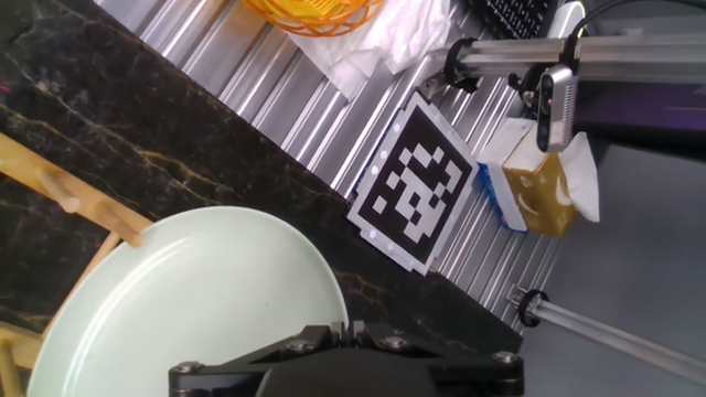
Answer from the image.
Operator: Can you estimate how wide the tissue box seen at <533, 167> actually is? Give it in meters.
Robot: ~0.071 meters
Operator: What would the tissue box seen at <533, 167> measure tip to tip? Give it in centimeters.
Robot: ~14.9 centimeters
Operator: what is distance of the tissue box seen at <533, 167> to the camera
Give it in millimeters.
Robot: ~640 millimeters
